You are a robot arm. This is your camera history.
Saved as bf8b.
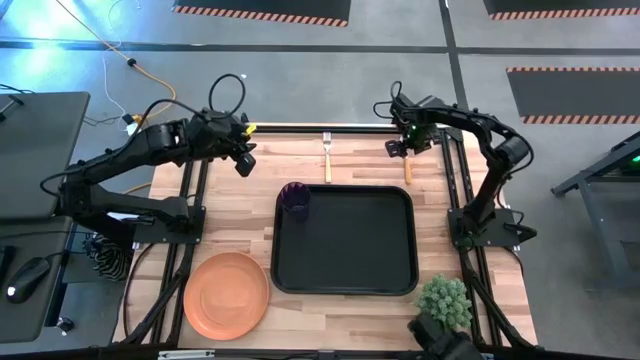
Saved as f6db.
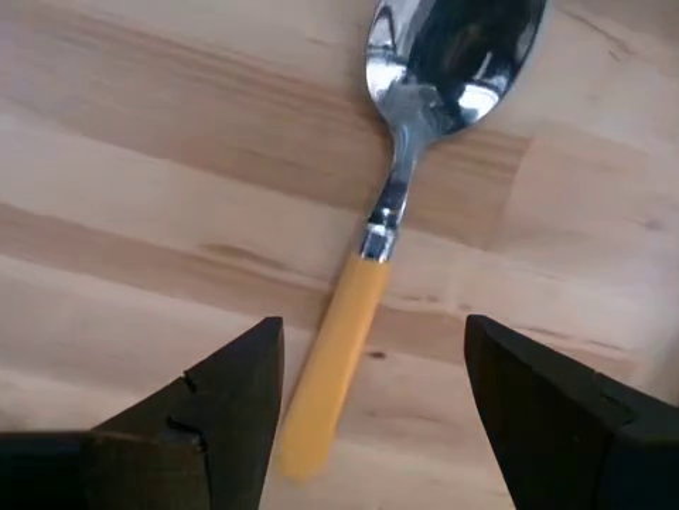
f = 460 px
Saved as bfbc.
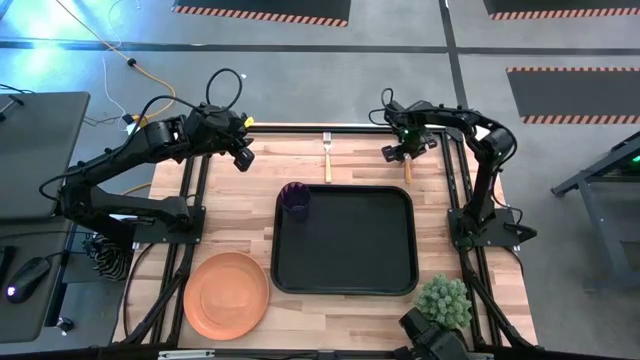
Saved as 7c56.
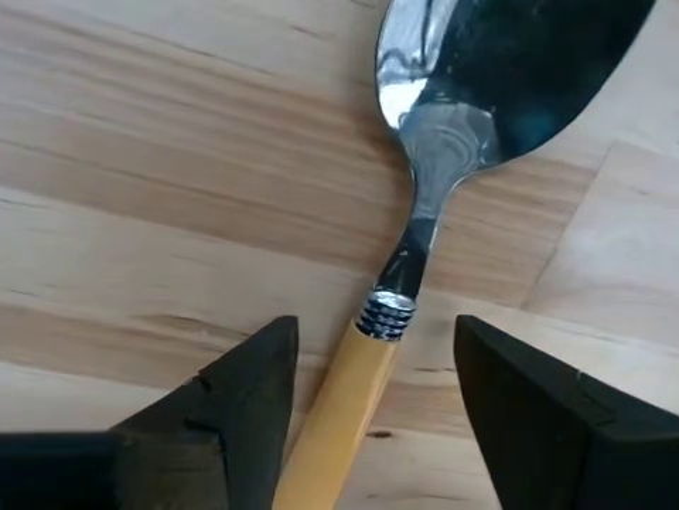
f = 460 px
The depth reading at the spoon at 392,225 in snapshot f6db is 144 mm.
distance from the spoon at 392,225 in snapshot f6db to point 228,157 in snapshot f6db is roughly 54 mm
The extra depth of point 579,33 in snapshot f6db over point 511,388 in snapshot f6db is 45 mm.
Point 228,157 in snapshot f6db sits 138 mm from the camera.
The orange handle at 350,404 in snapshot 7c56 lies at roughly 109 mm from the camera.
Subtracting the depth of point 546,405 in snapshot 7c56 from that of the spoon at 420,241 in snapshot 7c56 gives 27 mm.
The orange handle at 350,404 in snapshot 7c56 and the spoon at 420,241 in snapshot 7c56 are 43 mm apart.
